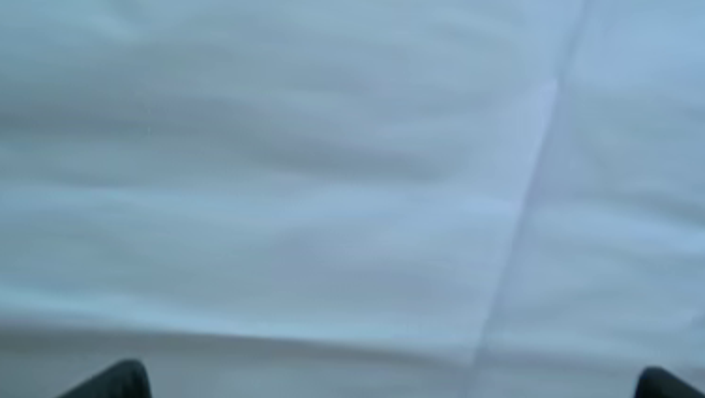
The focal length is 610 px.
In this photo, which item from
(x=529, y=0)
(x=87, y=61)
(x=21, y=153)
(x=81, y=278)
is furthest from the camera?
(x=81, y=278)

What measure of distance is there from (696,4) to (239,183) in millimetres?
386

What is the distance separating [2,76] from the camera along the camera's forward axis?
49.0cm

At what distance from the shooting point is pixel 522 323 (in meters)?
0.571

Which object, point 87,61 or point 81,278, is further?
point 81,278

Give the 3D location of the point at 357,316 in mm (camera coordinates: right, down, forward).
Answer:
(5, 108, 568)

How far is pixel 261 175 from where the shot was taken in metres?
0.517

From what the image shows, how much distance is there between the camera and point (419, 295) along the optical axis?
55.6 cm

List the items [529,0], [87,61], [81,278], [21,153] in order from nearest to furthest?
[529,0] < [87,61] < [21,153] < [81,278]

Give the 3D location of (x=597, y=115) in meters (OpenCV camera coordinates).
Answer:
(0.202, -0.069, 0.489)

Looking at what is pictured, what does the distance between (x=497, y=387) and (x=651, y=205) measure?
0.234 meters

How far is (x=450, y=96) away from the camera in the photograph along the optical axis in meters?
0.479

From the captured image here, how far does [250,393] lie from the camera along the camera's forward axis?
0.619 meters

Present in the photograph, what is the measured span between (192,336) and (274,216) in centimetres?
15.4

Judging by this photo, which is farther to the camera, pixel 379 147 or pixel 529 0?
pixel 379 147

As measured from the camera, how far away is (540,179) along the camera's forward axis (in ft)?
1.685

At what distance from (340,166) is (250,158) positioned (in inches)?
2.96

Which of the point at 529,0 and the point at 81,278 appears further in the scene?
the point at 81,278

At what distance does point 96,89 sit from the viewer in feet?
1.594

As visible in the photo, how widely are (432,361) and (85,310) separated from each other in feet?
1.078

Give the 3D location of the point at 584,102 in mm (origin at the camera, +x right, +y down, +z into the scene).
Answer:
(191, -79, 489)

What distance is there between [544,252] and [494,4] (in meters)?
0.225

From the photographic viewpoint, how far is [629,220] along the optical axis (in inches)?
20.85
